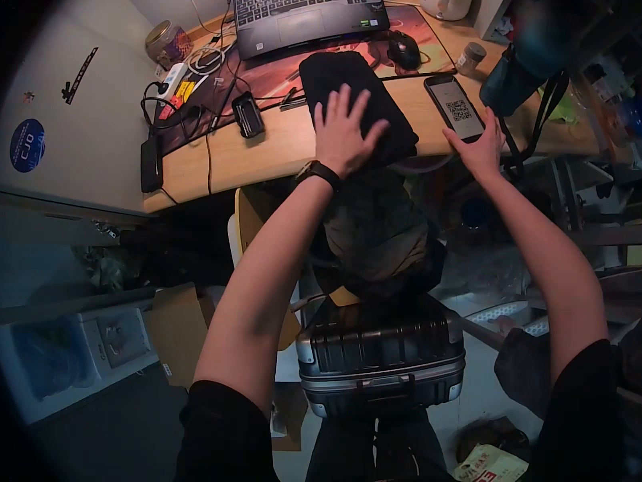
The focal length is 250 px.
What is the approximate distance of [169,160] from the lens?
1.656 feet

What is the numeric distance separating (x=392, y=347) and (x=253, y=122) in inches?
22.58

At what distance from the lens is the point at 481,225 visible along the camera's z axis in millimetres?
953

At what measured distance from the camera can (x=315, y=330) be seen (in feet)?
1.909

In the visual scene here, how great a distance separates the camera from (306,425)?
1.003 meters

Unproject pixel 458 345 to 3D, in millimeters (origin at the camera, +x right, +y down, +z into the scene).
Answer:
(322, 256, 488)

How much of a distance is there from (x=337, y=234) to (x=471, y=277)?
83.7cm

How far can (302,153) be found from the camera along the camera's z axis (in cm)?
47.5

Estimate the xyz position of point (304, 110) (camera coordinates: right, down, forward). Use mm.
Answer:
(-42, -269, 464)

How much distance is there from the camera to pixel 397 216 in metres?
0.545

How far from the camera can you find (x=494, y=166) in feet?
1.067

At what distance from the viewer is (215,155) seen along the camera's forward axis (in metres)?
0.482

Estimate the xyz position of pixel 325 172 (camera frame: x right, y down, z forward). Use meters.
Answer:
(0.005, -0.098, 0.347)

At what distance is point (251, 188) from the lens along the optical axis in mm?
689

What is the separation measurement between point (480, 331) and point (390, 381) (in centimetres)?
33.8
